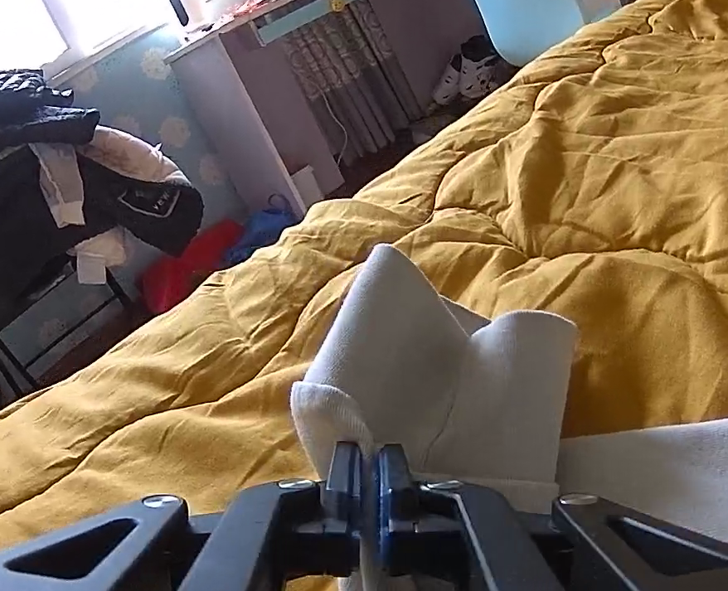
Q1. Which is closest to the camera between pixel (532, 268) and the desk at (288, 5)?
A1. pixel (532, 268)

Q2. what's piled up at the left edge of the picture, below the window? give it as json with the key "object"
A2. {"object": "pile of clothes"}

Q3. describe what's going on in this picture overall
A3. a dark two-fingered gripper is pinching a piece of whitish fabric over a bed with a wrinkled mustard-yellow cover. the room behind looks lived in, with clothes heaped up on the left, a desk near the window and some shoes in the background.

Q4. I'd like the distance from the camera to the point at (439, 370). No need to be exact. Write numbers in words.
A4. sixteen centimetres

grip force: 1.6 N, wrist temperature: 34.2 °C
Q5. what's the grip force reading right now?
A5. the grip force is 1.6 N.

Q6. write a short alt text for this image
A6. a robotic gripper holds folded pale fabric above a yellow bedspread in a bedroom.

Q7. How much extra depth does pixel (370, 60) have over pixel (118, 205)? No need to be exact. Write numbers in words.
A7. seventy-nine centimetres

